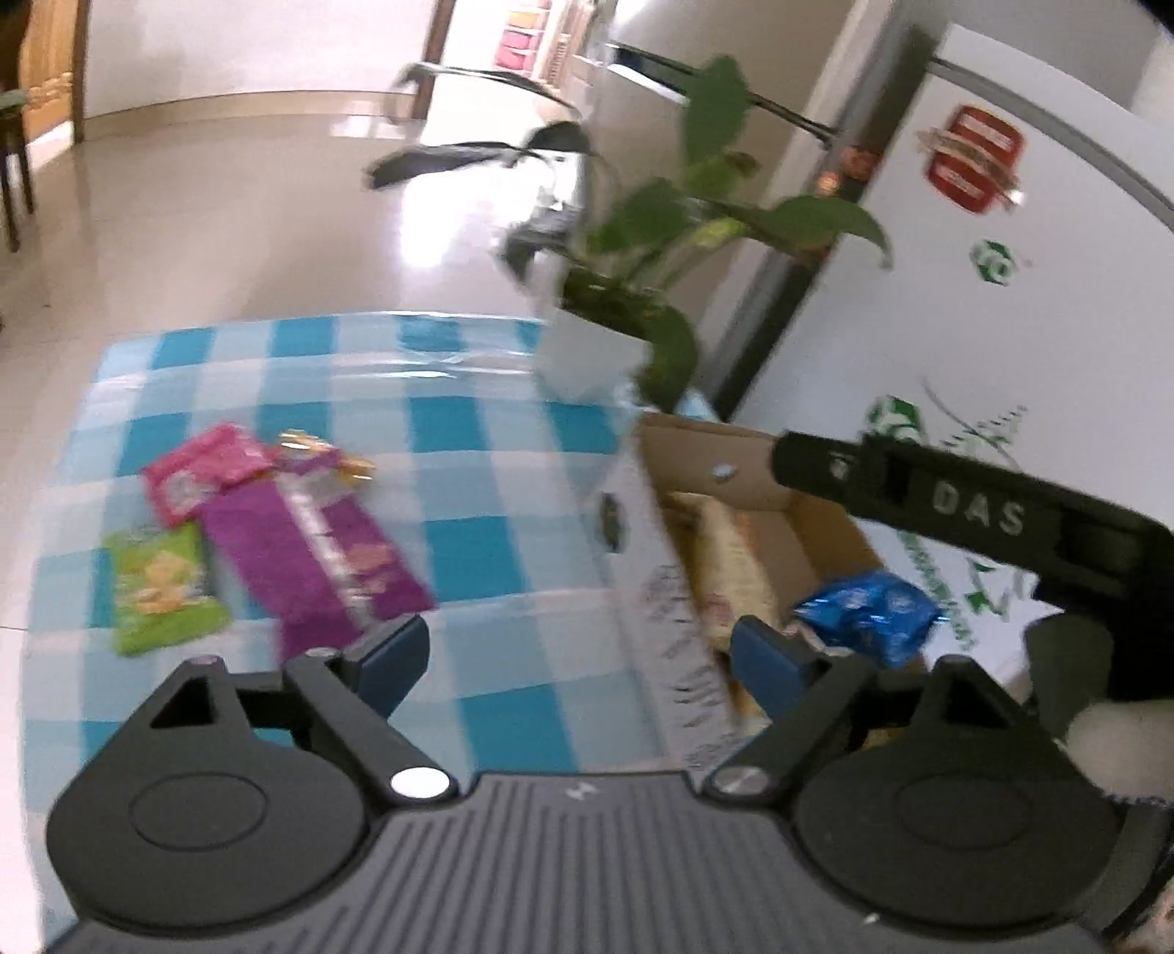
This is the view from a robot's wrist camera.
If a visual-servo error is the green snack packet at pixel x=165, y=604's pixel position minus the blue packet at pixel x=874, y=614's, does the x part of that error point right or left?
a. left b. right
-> a
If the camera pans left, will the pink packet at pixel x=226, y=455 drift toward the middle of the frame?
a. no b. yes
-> b
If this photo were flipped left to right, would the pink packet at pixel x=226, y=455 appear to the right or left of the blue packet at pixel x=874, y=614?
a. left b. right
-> b
